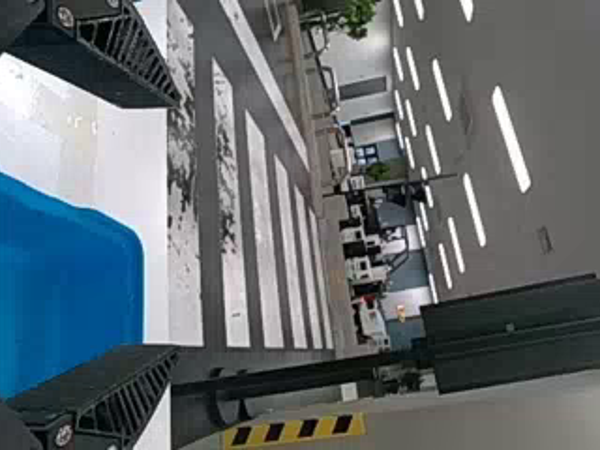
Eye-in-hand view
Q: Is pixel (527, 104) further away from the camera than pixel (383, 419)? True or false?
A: true
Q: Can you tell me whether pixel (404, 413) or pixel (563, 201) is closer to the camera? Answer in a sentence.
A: Pixel (404, 413) is closest.
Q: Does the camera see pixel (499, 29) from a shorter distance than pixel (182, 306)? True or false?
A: false
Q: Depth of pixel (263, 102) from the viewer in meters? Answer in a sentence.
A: I'd say 4.83 m.
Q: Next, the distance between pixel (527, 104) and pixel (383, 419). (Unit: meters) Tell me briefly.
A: Close to 3.18 m.
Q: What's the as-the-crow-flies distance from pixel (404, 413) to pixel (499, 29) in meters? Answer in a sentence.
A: The distance is about 3.88 m.
